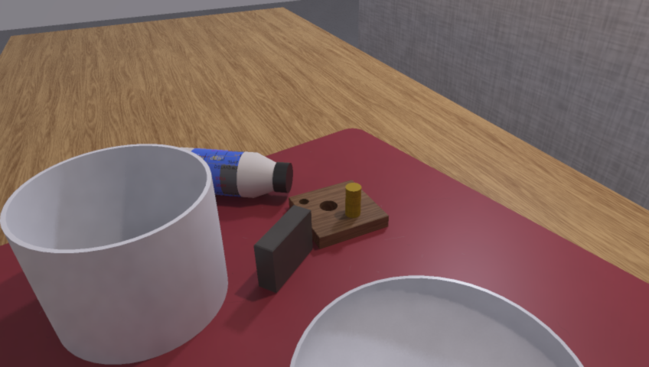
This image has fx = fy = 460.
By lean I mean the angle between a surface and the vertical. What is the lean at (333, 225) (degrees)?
90 deg.
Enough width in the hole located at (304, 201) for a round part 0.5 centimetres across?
Yes.
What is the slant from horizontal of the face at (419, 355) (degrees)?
23 deg.
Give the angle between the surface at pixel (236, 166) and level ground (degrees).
39 deg.
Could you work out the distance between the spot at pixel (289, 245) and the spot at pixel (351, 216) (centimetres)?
7.9 centimetres.
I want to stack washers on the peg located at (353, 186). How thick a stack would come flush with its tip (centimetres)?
2.9 centimetres.
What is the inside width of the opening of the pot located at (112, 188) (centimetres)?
12.2 centimetres.
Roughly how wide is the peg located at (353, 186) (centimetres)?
1.4 centimetres.
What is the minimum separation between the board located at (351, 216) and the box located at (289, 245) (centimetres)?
0.6 centimetres.
